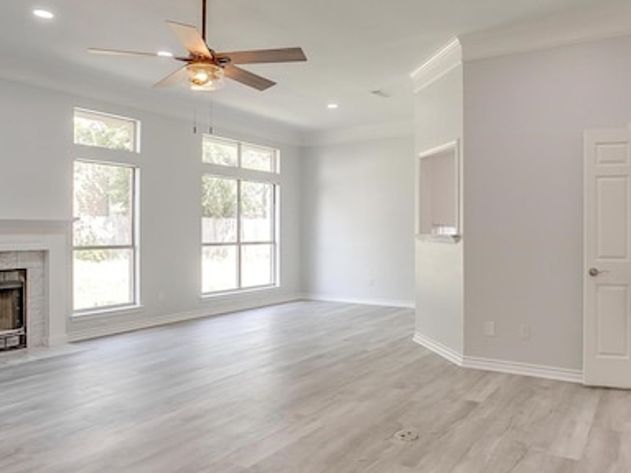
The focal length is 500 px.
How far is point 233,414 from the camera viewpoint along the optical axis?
12.1 ft

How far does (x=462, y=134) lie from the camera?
16.0ft

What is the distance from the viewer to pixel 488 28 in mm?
4517

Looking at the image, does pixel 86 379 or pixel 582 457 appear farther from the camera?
pixel 86 379

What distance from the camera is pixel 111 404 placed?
3.95 meters

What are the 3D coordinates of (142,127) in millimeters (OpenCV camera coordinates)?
(-2379, -1508, 7052)

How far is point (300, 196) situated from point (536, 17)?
621 centimetres

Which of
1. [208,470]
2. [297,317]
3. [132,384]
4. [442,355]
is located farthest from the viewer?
[297,317]

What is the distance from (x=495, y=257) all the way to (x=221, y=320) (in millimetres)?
4404

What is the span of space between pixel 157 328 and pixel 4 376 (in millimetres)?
2304

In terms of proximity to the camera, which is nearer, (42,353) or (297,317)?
(42,353)

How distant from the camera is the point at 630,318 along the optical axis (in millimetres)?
4050

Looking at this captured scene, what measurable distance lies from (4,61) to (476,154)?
5100 millimetres

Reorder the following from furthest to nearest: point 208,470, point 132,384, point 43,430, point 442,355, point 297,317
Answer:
point 297,317, point 442,355, point 132,384, point 43,430, point 208,470

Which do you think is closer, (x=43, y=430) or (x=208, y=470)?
(x=208, y=470)

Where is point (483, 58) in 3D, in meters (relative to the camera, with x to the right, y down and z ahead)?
(1.62, -1.71, 4.71)

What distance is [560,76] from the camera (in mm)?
4354

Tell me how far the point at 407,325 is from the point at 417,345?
1.20 m

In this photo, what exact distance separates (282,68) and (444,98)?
1.91m

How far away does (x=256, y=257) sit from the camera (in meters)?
9.22

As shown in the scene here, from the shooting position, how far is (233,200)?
28.5 ft

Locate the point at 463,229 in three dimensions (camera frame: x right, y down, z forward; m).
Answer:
(1.47, -0.07, 4.85)

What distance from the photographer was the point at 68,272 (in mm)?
6273
